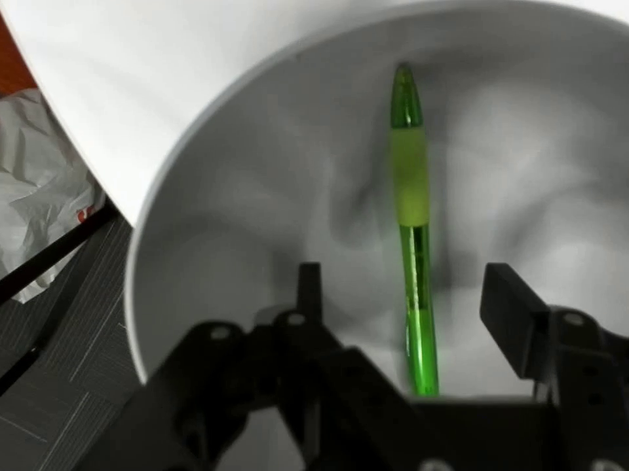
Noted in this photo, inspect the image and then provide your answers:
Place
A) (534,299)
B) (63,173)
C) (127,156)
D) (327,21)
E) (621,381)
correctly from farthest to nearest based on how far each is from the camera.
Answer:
1. (63,173)
2. (127,156)
3. (327,21)
4. (534,299)
5. (621,381)

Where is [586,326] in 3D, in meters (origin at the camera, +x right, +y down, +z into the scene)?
(0.068, 0.023, 0.120)

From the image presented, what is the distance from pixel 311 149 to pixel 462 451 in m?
0.099

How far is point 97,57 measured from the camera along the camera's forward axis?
16.8cm

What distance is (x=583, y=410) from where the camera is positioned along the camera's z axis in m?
0.083

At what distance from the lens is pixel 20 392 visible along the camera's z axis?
4.075 feet

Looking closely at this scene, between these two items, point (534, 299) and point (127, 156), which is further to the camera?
point (127, 156)

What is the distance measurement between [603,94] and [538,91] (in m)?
0.020

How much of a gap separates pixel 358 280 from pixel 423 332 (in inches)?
1.23

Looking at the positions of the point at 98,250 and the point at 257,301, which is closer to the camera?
the point at 257,301

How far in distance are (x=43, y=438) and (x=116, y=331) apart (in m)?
0.455

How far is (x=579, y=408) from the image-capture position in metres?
0.083

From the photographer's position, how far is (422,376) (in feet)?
0.612

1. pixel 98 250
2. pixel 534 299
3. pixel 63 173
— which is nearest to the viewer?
pixel 534 299

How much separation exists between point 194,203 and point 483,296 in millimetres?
102

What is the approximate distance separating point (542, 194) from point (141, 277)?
0.444ft

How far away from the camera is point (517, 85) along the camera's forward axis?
0.148m

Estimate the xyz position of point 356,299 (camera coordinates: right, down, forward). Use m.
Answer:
(0.016, 0.025, 0.187)

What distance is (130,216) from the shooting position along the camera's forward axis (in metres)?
0.191

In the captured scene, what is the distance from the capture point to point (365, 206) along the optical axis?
0.581 feet

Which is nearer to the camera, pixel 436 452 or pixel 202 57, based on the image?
pixel 436 452

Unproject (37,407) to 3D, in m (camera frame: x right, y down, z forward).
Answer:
(-0.726, 0.452, 1.259)

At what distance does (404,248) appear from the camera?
174 millimetres
